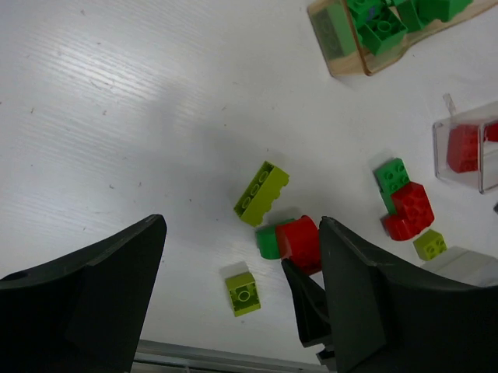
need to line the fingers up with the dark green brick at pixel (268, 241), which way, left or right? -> right
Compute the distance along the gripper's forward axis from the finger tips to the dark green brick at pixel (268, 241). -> approx. 8.1 cm
